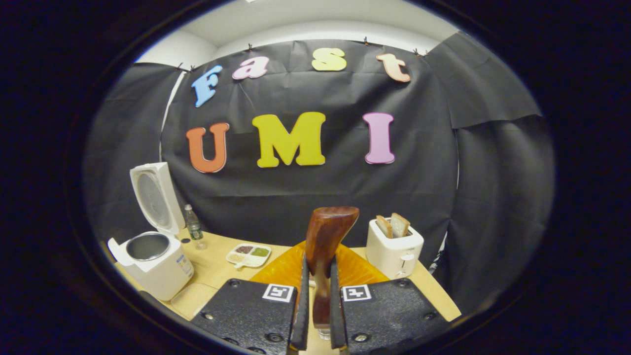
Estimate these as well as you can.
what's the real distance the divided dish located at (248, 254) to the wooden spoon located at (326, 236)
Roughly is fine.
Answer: 22 inches
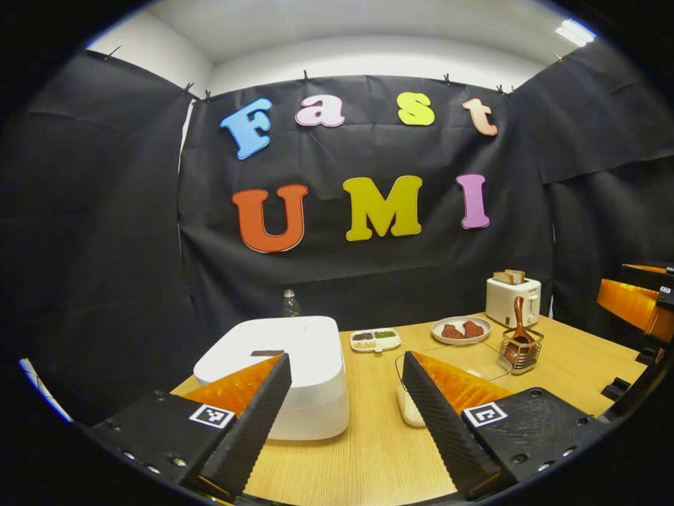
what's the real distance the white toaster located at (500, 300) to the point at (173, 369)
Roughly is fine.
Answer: 48 inches
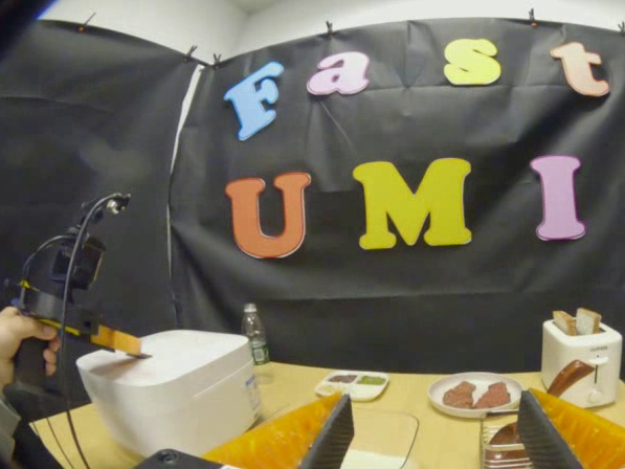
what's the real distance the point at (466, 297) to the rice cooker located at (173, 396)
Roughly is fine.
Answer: 34 inches
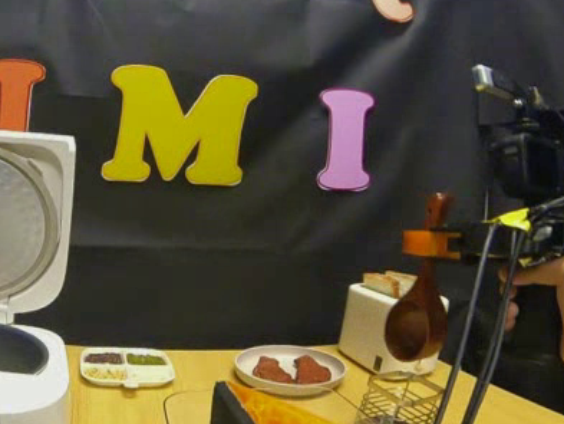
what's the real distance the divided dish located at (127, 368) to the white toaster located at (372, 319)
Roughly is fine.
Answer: 17 inches
